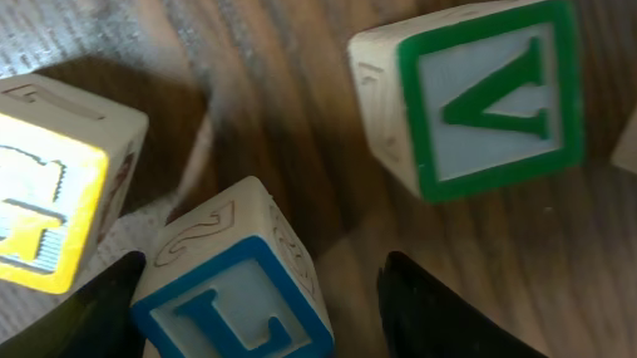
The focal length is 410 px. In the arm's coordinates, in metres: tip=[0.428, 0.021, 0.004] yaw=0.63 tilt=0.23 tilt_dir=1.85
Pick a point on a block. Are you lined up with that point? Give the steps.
Block: pixel (30, 143)
Spot straight below the gripper: (257, 276)
Error right in the picture ~ -0.039 m
Error up in the picture ~ 0.036 m
Picture right, in the arm's axes = (cos(yaw), sin(yaw)) = (cos(0.63), sin(0.63)) = (0.808, 0.589)
Picture up, in the arm's axes = (-sin(yaw), cos(yaw)) = (-0.589, 0.808)
Move = error right * picture right + error up * picture up = -0.039 * (0.808, 0.589) + 0.036 * (-0.589, 0.808) = (-0.053, 0.006) m
Goal = tip + move = (0.428, 0.021) + (-0.053, 0.006) = (0.375, 0.027) m
Distance to move = sqrt((-0.053)**2 + 0.006**2) = 0.053 m
Lined up (within 0.02 m)? 0.053 >= 0.02, so no
